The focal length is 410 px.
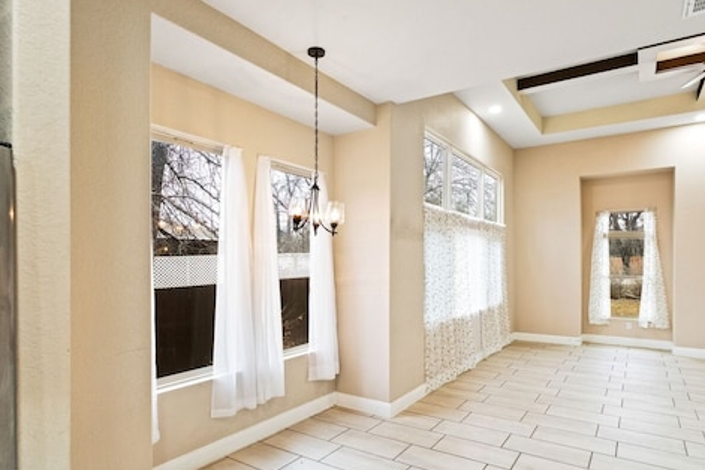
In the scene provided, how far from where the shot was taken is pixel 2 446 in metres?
1.08

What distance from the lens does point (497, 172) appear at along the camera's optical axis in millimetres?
6513

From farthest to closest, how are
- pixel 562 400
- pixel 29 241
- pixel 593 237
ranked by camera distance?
pixel 593 237 > pixel 562 400 > pixel 29 241

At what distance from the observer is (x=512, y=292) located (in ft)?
23.5

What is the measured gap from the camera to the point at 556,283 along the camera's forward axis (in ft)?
22.6

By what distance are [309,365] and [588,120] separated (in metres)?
5.60

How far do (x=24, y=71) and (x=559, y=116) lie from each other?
6923 millimetres

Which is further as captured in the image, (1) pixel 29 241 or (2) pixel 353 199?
(2) pixel 353 199

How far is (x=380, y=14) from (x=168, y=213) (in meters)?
1.88

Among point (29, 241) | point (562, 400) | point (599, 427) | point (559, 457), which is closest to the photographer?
point (29, 241)

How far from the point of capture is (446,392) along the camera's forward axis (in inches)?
171

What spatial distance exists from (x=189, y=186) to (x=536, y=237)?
20.1 ft

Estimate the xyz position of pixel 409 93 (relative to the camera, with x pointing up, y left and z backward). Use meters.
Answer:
(1.26, -0.52, -3.72)

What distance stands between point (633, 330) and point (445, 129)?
4859 millimetres

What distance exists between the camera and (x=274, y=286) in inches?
129

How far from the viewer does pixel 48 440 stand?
117 cm

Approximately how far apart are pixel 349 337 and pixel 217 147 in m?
2.11

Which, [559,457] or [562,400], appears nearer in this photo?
[559,457]

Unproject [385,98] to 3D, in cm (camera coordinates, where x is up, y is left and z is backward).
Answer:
(124, -31, -379)

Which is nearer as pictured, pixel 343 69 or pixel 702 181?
pixel 343 69

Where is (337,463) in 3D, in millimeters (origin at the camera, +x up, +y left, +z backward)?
(-1647, 103, -2854)

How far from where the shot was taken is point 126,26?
84.6 inches

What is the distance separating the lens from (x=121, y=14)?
7.00ft
